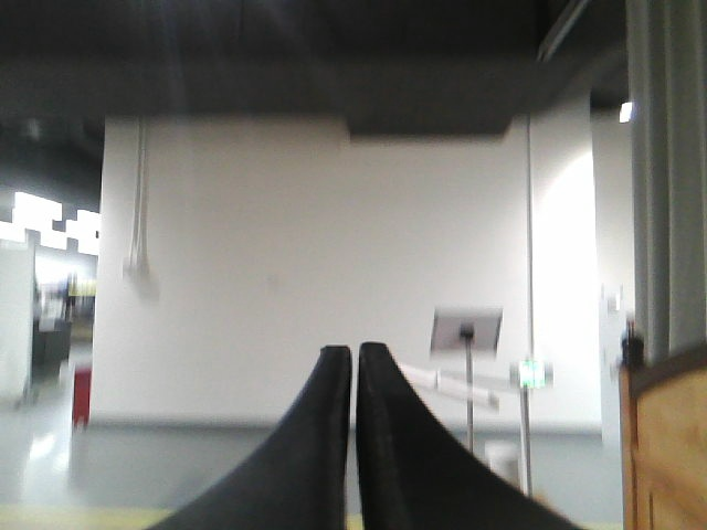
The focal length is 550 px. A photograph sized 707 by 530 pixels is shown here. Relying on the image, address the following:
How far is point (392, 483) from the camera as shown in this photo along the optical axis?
0.222ft

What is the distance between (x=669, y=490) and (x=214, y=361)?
12.668 feet

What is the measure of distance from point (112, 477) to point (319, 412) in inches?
156.65

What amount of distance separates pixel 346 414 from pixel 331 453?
0.020 metres

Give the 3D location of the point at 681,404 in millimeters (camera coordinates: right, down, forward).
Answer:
(726, 354, 1247)

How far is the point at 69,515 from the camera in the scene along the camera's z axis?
114.25 inches

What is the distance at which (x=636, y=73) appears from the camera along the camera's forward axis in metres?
1.586

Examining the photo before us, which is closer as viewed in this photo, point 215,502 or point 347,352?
point 215,502

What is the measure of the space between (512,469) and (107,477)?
274.1 cm

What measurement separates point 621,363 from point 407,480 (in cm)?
163.2

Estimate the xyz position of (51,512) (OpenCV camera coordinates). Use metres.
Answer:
(-1.635, 1.418, 2.934)

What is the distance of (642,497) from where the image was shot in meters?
1.410

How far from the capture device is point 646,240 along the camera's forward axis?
1553 millimetres

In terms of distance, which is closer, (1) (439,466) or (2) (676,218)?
(1) (439,466)

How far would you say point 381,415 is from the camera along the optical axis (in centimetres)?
8.6

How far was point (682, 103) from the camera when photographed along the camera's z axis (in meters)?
1.412

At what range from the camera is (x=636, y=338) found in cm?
147.1

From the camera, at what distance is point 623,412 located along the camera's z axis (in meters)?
1.497

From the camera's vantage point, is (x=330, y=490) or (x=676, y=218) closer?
(x=330, y=490)

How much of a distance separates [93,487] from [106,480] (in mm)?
130

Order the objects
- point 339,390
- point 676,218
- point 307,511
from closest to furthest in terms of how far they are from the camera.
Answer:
1. point 307,511
2. point 339,390
3. point 676,218

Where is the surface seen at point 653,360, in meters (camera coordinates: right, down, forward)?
(0.740, 0.283, 1.389)

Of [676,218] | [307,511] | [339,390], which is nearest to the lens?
[307,511]
